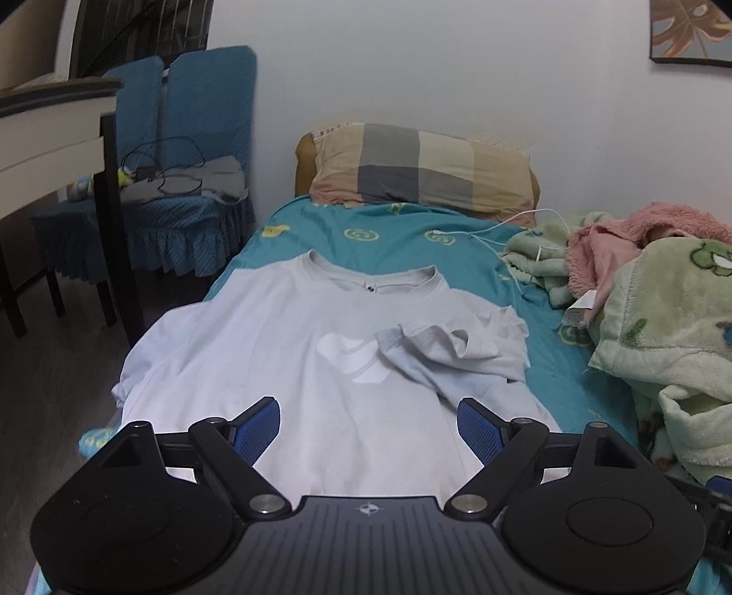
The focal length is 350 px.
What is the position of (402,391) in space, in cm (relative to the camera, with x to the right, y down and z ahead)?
(3.6, 9.4, 33.7)

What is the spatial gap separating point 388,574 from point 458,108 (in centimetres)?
131.8

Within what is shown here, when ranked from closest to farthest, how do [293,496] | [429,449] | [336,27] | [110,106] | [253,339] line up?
[293,496]
[429,449]
[253,339]
[110,106]
[336,27]

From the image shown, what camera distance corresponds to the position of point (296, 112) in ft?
3.690

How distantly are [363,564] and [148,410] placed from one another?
30.7cm

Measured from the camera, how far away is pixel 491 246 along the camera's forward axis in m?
0.807

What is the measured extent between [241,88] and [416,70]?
2.083ft

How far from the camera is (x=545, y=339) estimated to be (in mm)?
503

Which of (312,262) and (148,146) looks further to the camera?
(148,146)

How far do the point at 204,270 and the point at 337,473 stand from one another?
2.916ft

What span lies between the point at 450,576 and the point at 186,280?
143.4cm

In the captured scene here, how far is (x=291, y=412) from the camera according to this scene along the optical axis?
0.291 m

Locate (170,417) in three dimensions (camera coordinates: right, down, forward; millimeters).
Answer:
(-177, 105, 261)

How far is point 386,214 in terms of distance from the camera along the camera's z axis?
85.9cm

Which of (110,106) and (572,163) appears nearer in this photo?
(110,106)

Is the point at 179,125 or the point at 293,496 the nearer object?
the point at 293,496

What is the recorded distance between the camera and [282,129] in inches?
45.52

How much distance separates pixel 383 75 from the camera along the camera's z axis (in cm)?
104.8

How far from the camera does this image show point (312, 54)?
3.334 feet

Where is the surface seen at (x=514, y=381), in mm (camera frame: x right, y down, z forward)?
(159, 88, 337)

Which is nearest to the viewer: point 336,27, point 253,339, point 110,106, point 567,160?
point 253,339

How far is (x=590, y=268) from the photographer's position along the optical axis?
0.536 m

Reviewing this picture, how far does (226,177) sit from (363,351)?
2.993ft
